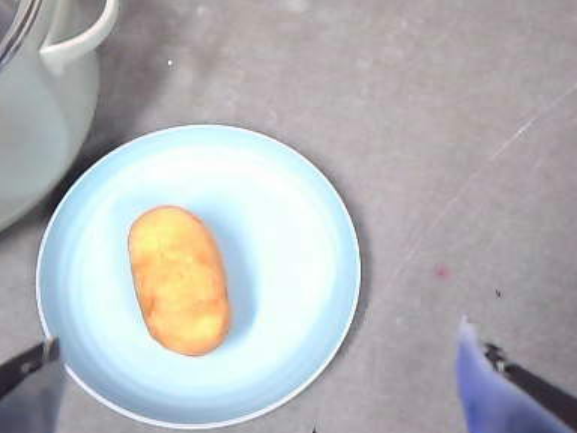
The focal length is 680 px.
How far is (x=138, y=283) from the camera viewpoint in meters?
0.382

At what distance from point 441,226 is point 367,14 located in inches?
7.29

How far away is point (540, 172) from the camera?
47.8 centimetres

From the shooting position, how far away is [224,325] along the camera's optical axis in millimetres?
385

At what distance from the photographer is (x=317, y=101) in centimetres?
50.0

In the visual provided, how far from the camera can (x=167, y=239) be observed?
0.386m

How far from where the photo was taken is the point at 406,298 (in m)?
0.439

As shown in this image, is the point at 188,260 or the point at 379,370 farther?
the point at 379,370

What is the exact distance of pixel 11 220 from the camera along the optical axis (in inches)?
16.32

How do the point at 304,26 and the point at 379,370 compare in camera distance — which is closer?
the point at 379,370

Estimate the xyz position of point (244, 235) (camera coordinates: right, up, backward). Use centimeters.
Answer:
(-2.9, -1.3, -44.8)

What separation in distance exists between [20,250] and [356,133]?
24.5 cm

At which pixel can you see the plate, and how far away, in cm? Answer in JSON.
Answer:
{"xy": [281, 211], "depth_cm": 45.4}

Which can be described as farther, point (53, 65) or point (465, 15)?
point (465, 15)

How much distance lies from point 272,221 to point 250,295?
53mm

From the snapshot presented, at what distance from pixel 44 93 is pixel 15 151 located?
1.43 inches

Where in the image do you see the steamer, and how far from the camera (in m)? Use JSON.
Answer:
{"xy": [29, 152], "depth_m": 0.391}

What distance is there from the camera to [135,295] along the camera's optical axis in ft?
1.399

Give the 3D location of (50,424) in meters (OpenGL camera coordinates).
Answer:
(-0.044, -0.039, -0.124)
